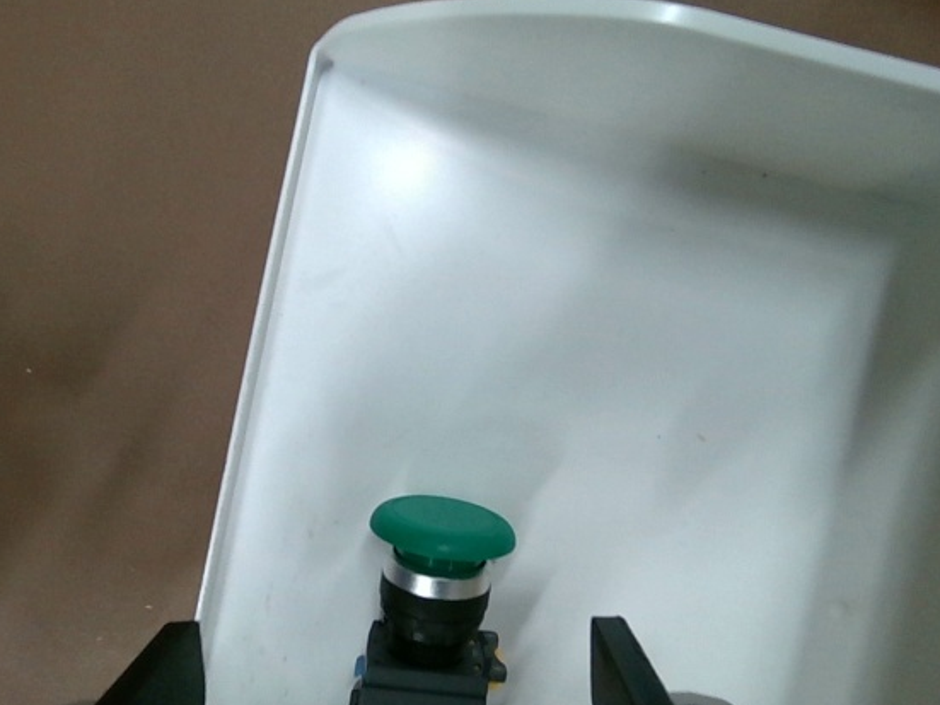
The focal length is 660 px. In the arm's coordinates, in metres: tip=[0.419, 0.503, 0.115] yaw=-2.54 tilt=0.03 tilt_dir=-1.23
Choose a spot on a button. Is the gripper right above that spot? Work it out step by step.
Button: pixel (434, 639)
Where the gripper would land: (397, 632)
Error right in the image ≈ 0.009 m
Error up in the image ≈ -0.001 m
Image right, in the arm's axes = (cos(yaw), sin(yaw)) = (cos(-2.54), sin(-2.54)) = (-0.824, -0.566)
Image up, in the arm's axes = (-sin(yaw), cos(yaw)) = (0.566, -0.824)
Move = error right × image right + error up × image up = 0.009 × (-0.824, -0.566) + (-0.001) × (0.566, -0.824) = (-0.008, -0.004) m
Goal = tip + move = (0.419, 0.503) + (-0.008, -0.004) = (0.411, 0.499) m
Distance to move = √((-0.008)² + (-0.004)²) = 0.009 m
Lined up (within 0.02 m)? 0.009 < 0.02, so yes
